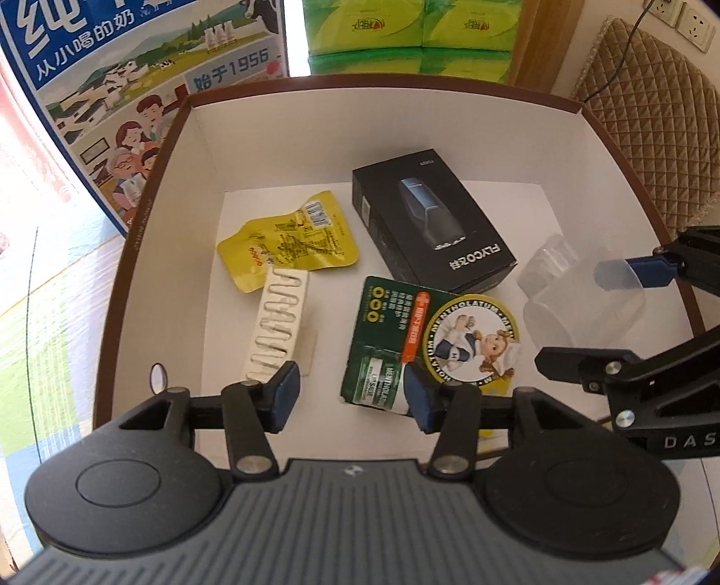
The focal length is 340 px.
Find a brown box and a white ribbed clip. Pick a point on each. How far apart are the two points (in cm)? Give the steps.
Brown box: pixel (314, 134), depth ≈ 25.6 cm
White ribbed clip: pixel (279, 328), depth ≈ 20.2 cm
Difference in the image plane ≈ 15.2 cm
Depth difference = 25.6 - 20.2 = 5.4 cm
Distance = √(difference in the image plane² + depth difference²) = √(15.2² + 5.4²) = 16.1 cm
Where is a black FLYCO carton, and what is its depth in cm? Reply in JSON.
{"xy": [431, 229], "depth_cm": 23.5}
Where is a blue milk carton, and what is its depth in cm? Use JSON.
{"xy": [134, 90], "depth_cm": 18.5}
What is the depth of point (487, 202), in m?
0.31
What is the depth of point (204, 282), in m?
0.25
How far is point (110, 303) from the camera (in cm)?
13.0
